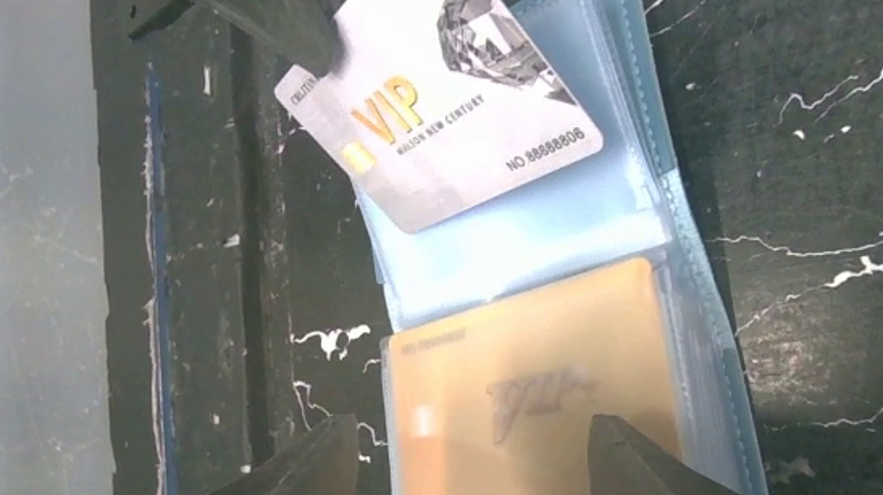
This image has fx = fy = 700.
Input: Camera distance of the gold card @ column 506, row 373?
Output: That's 17.9 cm.
Input: How deep is the pale credit card @ column 443, row 113 relative to the fingertips, in the gripper's pointing direction?
Output: Approximately 5.8 cm.
Input: Is the gripper pointing at the gold card @ column 506, row 373 tightly enough, meaning within 4 cm? Answer yes or no.
Output: Yes.
Input: Determine the left-right offset of the pale credit card @ column 443, row 113 from the fingertips.
Output: Probably 0.6 cm to the left.
